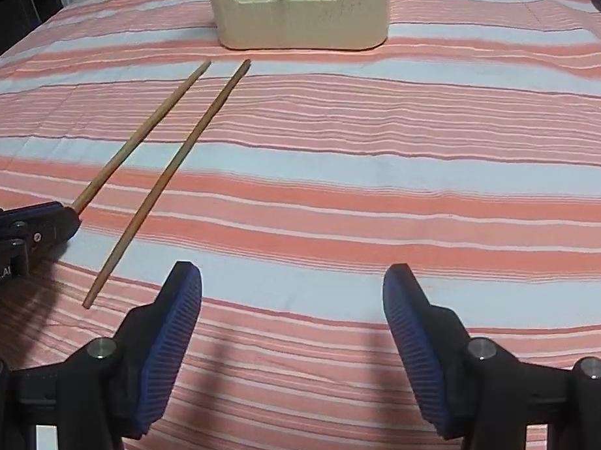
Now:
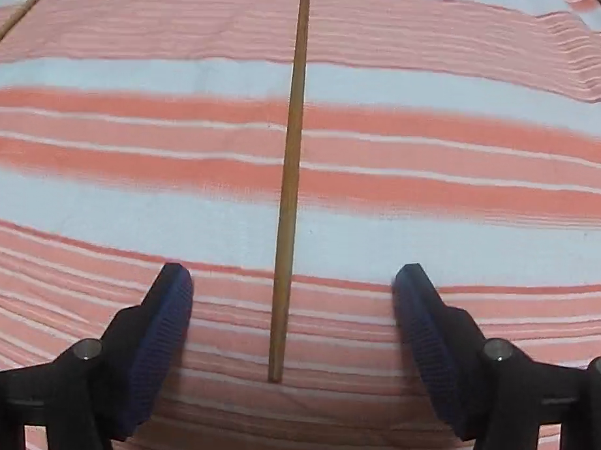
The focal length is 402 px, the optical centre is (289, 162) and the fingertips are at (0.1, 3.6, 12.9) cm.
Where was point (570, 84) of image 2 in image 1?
out of view
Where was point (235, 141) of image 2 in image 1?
[426, 229]
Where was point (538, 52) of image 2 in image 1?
out of view
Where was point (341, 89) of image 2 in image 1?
[493, 182]
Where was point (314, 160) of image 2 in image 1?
[485, 242]
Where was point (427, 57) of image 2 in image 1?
[548, 149]
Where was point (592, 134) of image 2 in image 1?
out of view
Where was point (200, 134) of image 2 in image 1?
[396, 223]
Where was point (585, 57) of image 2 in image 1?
out of view
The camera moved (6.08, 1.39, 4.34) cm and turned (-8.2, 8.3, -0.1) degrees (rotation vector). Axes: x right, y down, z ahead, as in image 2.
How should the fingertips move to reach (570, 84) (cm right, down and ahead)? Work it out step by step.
In image 1: out of view, so can't triangulate
Depth ≈ 17.7 cm
Right of the camera ≈ 15.3 cm
Down from the camera ≈ -4.3 cm
Offset = (right, down, depth) - fingertips = (15.3, -4.3, 17.7) - (0.1, 3.6, 12.9) = (15.2, -7.9, 4.8) cm
Between the fingers? no
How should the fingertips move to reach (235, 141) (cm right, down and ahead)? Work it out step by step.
In image 1: (426, 229)
Lens distortion: small
Corrected for the turn = (426, 229) rotated by (8.2, -8.3, 0.1) degrees = (362, 170)
Shift in x = 362 - 235 = 127 px
Pixels from centre = 362 - 289 = 73 px
Depth = (focal length · move right - pixels from centre · move ahead) / shift = (402 · 6.08 - 73 · 4.34) / 127 = (2444.16 - 316.82) / 127 = 2127.34 / 127 = 16.8 cm
Right of the camera = (x - centre x) · depth / focal length = (235 - 289) · 16.8 / 402 = -2.3 cm
Down from the camera = (y - centre y) · depth / focal length = (141 - 162) · 16.8 / 402 = -0.9 cm
Offset = (right, down, depth) - fingertips = (-2.3, -0.9, 16.8) - (0.1, 3.6, 12.9) = (-2.4, -4.5, 3.9) cm
Between the fingers? no
